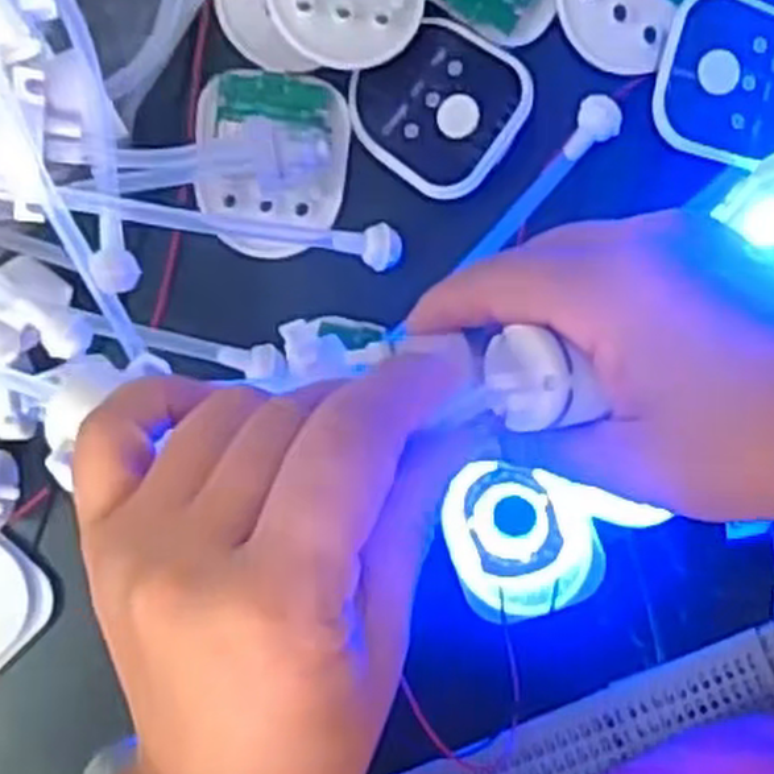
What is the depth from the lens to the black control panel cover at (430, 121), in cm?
32.9
